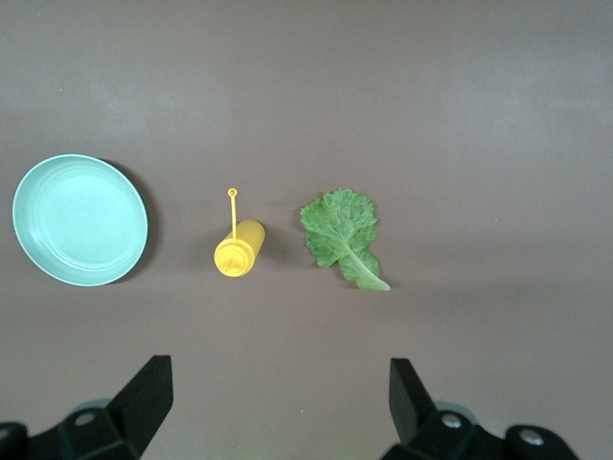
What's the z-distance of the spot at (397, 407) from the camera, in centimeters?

About 13.5 cm.

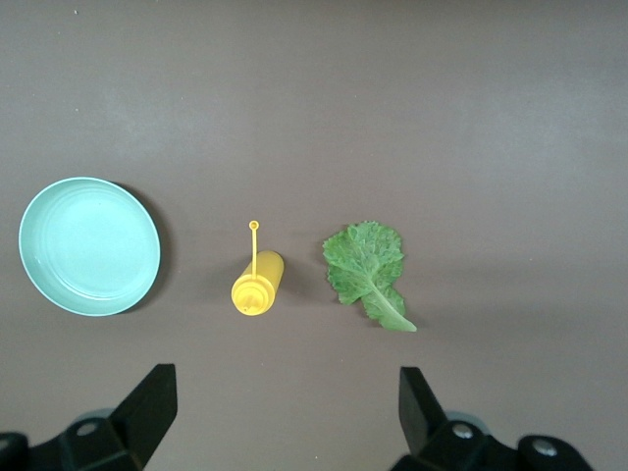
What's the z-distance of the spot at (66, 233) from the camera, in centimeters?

About 54.4 cm.

